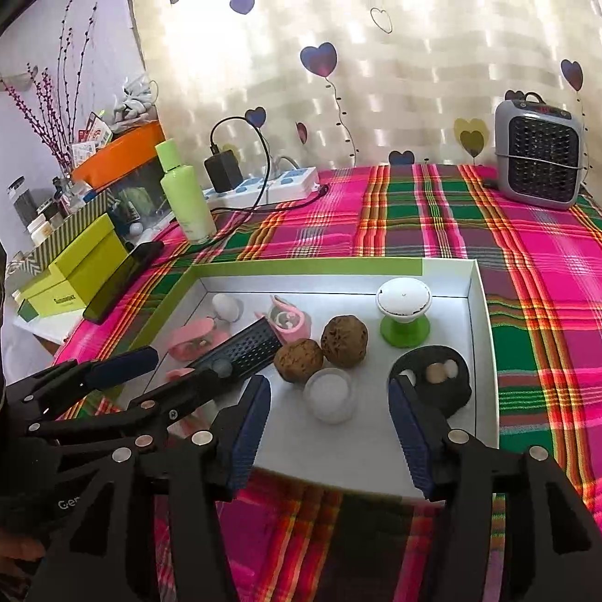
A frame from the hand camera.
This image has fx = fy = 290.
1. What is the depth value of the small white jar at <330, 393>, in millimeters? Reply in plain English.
Seen from the camera, the small white jar at <330, 393> lies at a depth of 147mm.
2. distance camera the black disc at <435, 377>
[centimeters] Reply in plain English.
The black disc at <435, 377> lies at roughly 13.5cm from the camera.
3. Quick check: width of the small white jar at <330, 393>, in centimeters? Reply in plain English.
The true width of the small white jar at <330, 393> is 2.7cm.
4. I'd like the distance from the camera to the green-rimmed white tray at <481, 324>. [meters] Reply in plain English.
The green-rimmed white tray at <481, 324> sits 0.149m from the camera.
